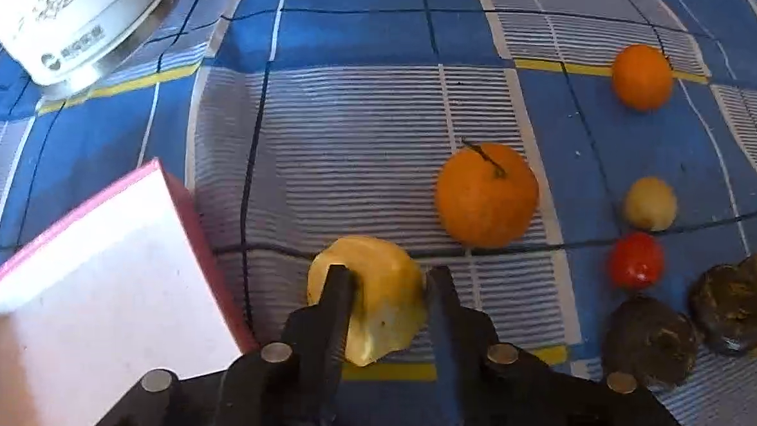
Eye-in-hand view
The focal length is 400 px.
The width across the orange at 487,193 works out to 4.0 centimetres.
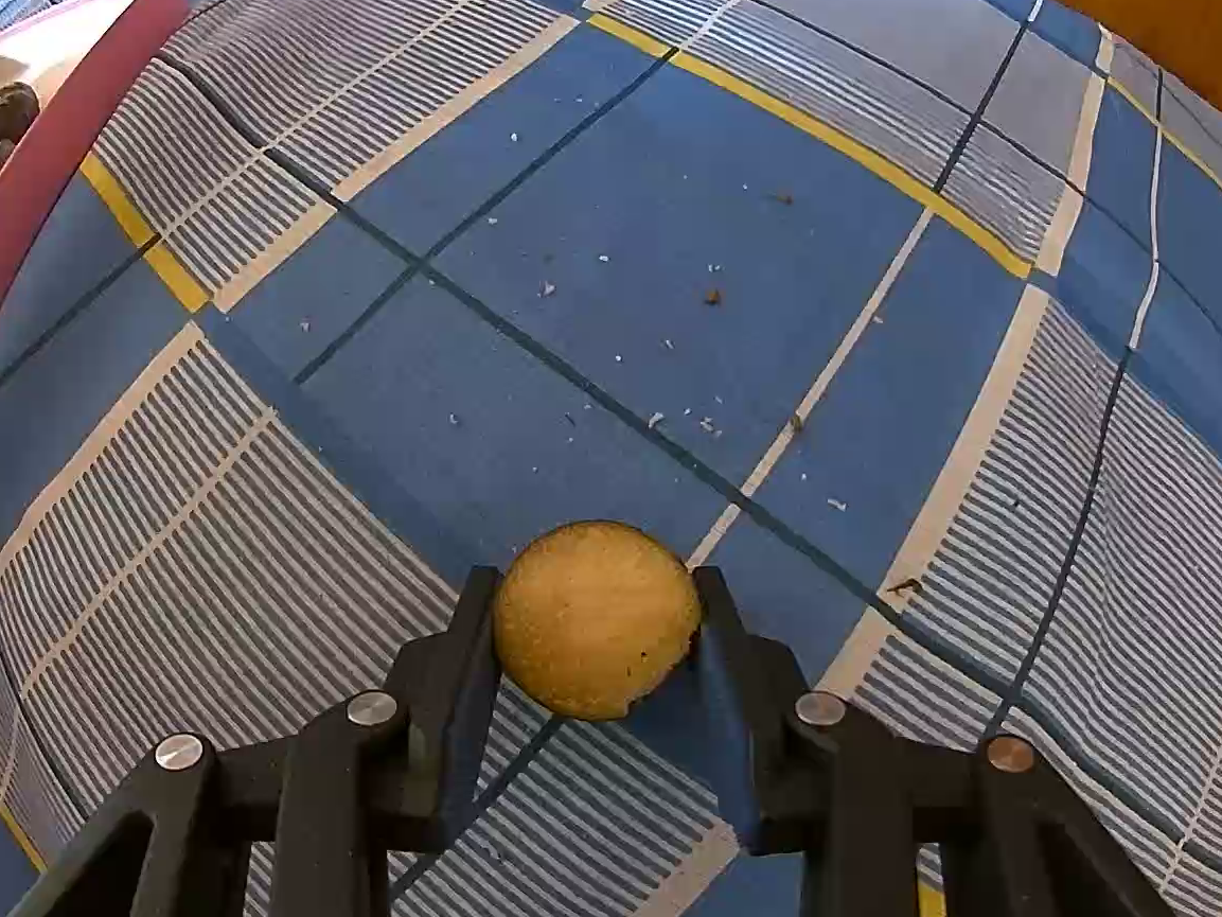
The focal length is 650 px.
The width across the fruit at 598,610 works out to 3.2 centimetres.
